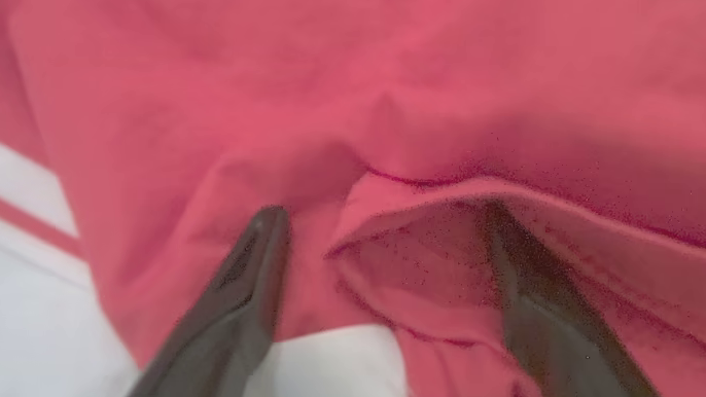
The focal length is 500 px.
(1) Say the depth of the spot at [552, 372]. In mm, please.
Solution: 71 millimeters
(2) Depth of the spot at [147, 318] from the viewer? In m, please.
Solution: 0.091 meters
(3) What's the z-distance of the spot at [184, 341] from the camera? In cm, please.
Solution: 7.4 centimeters
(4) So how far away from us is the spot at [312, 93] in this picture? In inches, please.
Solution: 4.1 inches
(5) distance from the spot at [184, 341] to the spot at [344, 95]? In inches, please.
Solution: 2.1 inches
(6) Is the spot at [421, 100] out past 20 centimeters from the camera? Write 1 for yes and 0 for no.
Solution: 0
